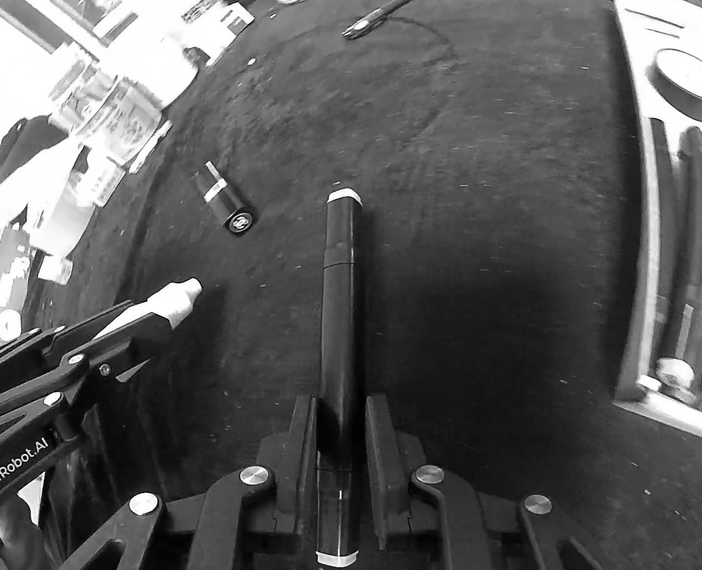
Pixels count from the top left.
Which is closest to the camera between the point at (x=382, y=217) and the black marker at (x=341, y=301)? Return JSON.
{"result": "black marker at (x=341, y=301)"}
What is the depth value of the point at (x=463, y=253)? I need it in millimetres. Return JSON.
{"result_mm": 156}
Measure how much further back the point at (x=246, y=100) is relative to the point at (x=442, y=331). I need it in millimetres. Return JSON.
{"result_mm": 131}
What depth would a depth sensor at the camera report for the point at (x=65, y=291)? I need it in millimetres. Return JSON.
{"result_mm": 307}
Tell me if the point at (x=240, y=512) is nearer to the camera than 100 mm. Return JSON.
{"result": true}
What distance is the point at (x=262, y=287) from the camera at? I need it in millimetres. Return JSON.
{"result_mm": 192}
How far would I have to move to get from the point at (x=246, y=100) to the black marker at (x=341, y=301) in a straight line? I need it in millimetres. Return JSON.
{"result_mm": 243}
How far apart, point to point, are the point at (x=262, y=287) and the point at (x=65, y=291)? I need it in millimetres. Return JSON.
{"result_mm": 290}
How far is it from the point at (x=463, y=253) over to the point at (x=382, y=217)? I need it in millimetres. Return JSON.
{"result_mm": 46}
